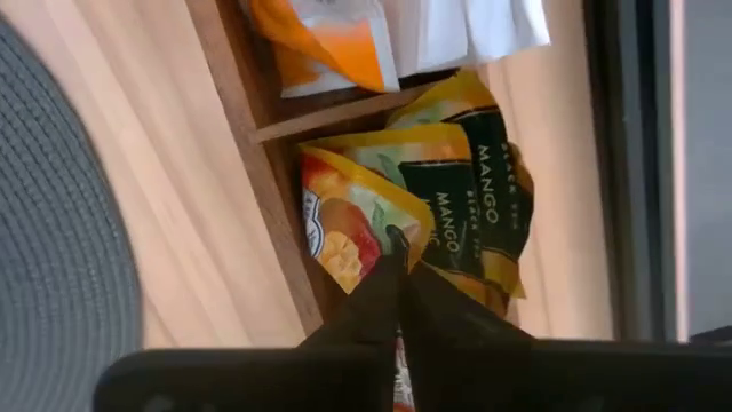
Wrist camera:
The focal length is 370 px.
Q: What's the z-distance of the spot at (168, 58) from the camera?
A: 14.6 cm
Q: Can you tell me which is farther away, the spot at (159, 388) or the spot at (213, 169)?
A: The spot at (213, 169)
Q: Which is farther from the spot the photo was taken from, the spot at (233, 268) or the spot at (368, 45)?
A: The spot at (233, 268)
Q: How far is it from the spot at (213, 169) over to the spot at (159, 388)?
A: 13.8 cm
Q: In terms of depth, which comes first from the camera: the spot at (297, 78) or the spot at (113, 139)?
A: The spot at (297, 78)
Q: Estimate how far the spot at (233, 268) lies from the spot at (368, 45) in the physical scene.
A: 12.5 cm
